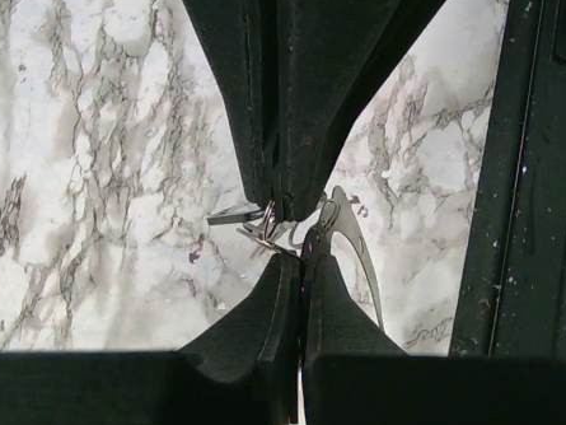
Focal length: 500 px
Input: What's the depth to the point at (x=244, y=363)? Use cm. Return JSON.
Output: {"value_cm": 7.2}
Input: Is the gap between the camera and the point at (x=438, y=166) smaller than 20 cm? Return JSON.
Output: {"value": false}
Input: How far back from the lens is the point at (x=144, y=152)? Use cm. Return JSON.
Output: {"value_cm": 43.5}
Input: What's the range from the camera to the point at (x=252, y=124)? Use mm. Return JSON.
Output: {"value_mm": 103}
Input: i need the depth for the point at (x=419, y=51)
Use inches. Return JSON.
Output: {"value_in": 16.2}
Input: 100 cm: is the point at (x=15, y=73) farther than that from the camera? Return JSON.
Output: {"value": false}
